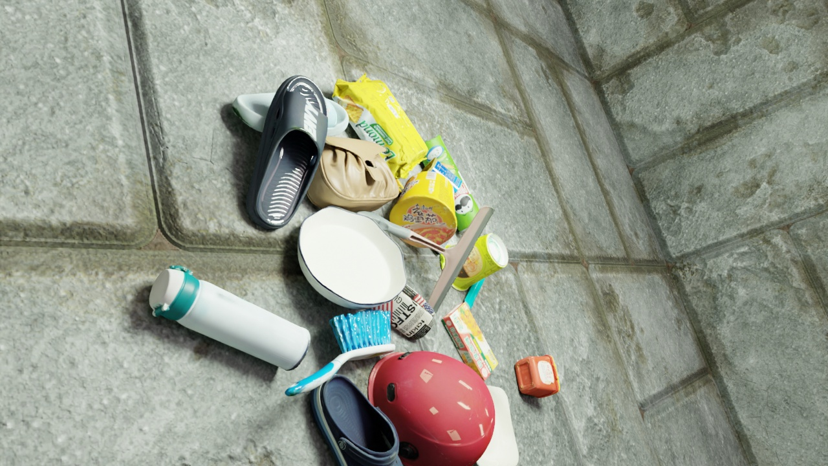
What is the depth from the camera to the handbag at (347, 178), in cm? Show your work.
Opposite edges: (307, 193), (399, 193)
True span parallel to the image plane ≈ 17.5 cm
Apparent span = 399 - 307 = 92 px
Focal length ≈ 590 px
Distance = focal length * true span / apparent span = 590 * 17.5 / 92 = 112.2 cm
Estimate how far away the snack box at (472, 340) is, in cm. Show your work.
Opposite edges: (452, 309), (488, 377)
True span parallel to the image plane ≈ 16.4 cm
Apparent span = sqrt((488 - 452)^2 + (377 - 309)^2) = 77 px
Distance = focal length * true span / apparent span = 590 * 16.4 / 77 = 125.7 cm
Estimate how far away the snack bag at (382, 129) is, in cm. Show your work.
Opposite edges: (337, 79), (406, 179)
True span parallel to the image plane ≈ 26.1 cm
Apparent span = sqrt((406 - 337)^2 + (179 - 79)^2) = 121 px
Distance = focal length * true span / apparent span = 590 * 26.1 / 121 = 127.3 cm
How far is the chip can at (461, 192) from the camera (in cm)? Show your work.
Opposite edges: (426, 140), (470, 223)
True span parallel to the image plane ≈ 22.5 cm
Apparent span = sqrt((470 - 426)^2 + (223 - 140)^2) = 94 px
Distance = focal length * true span / apparent span = 590 * 22.5 / 94 = 141.2 cm
